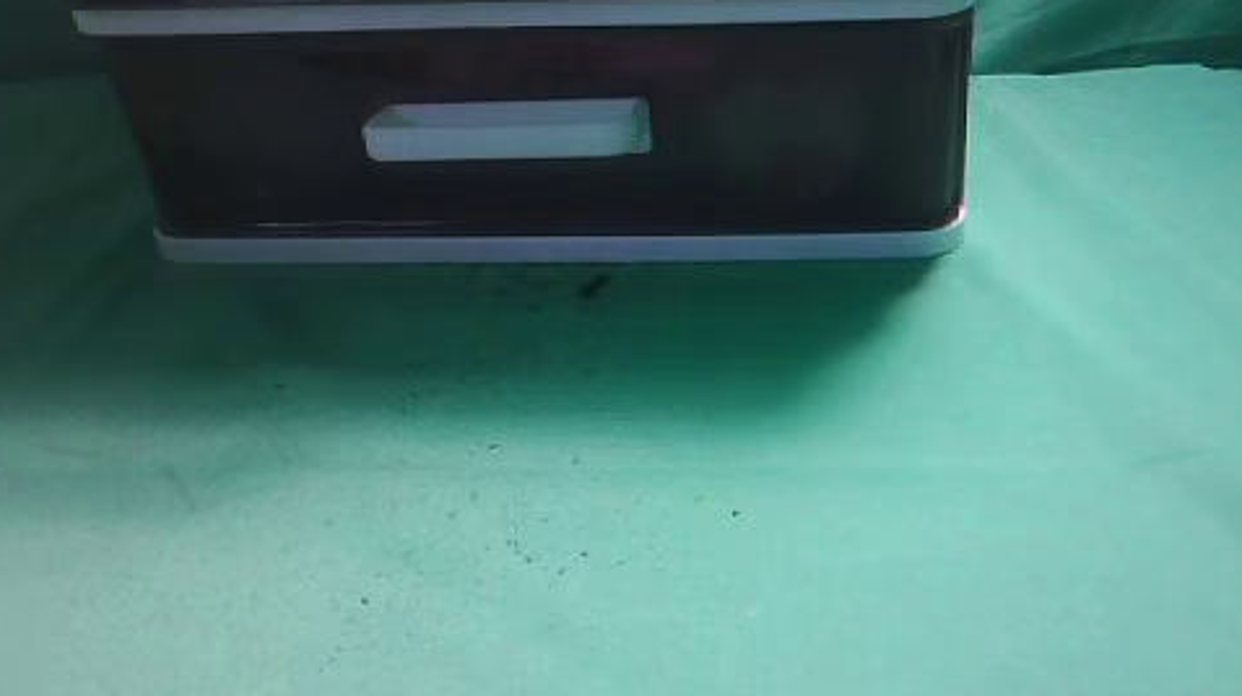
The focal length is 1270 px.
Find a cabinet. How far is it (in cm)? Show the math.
Position in the image: (944, 105)
Edge pixels: (113, 84), (967, 84)
Size in pixels = 967 - 113 = 854 px
True size ~ 32.0 cm
Depth = focal length * true size / size in pixels = 1270 * 32.0 / 854 = 47.6 cm
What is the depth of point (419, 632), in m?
0.333
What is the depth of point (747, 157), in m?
0.474
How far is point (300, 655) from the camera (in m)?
0.329
